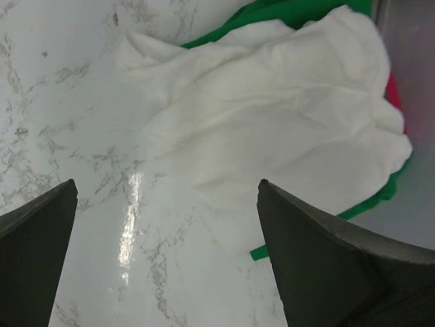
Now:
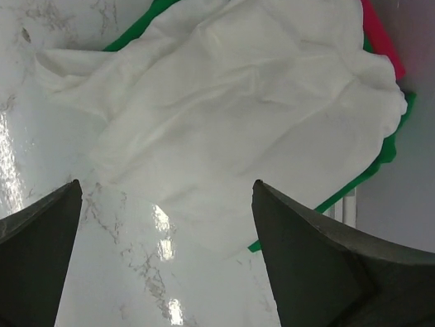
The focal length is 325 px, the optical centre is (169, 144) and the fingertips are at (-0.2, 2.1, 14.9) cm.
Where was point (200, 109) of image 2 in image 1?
[250, 111]
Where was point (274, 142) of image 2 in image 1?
[304, 153]
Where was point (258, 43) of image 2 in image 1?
[311, 69]
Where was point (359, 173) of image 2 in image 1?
[362, 200]
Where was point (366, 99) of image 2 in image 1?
[380, 138]
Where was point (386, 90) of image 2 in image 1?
[397, 135]
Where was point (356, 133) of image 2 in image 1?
[369, 164]
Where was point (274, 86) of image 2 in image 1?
[314, 107]
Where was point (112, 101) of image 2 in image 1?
[175, 88]
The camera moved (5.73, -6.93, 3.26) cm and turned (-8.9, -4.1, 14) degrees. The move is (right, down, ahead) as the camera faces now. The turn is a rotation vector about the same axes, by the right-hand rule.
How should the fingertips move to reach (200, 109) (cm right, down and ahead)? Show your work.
Same point in image 1: (250, 111)
Lens distortion: small
Without the rotation = (250, 111) rotated by (8.9, 4.1, -14) degrees = (261, 35)
Shift in y = 35 − 109 = -74 px
Pixels from centre = 35 − 144 = -109 px
Depth = (focal length × move down − pixels from centre × move ahead) / shift = (325 × (-6.93) − (-109) × 3.26) / (-74) = (-2252.25 − (-355.34)) / (-74) = -1896.91 / (-74) = 25.6 cm
Right of the camera = (x − centre x) × depth / focal length = (200 − 169) × 25.6 / 325 = 2.4 cm
Down from the camera = (y − centre y) × depth / focal length = (109 − 144) × 25.6 / 325 = -2.8 cm
From the fingertips = (right, down, depth) − fingertips = (2.4, -2.8, 25.6) − (-0.2, 2.1, 14.9) = (2.6, -4.9, 10.7) cm
Is that point where the fingertips would close? no
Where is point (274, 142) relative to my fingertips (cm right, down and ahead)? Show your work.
Same point in image 1: (304, 153)
Lens distortion: small
Without the rotation = (304, 153) rotated by (8.9, 4.1, -14) degrees = (326, 65)
Shift in y = 65 − 142 = -77 px
Pixels from centre = 65 − 144 = -79 px
Depth = (focal length × move down − pixels from centre × move ahead) / shift = (325 × (-6.93) − (-79) × 3.26) / (-77) = (-2252.25 − (-257.54)) / (-77) = -1994.71 / (-77) = 25.9 cm
Right of the camera = (x − centre x) × depth / focal length = (274 − 169) × 25.9 / 325 = 8.4 cm
Down from the camera = (y − centre y) × depth / focal length = (142 − 144) × 25.9 / 325 = -0.2 cm
From the fingertips = (right, down, depth) − fingertips = (8.4, -0.2, 25.9) − (-0.2, 2.1, 14.9) = (8.6, -2.3, 11.0) cm
Is that point where the fingertips would close? no
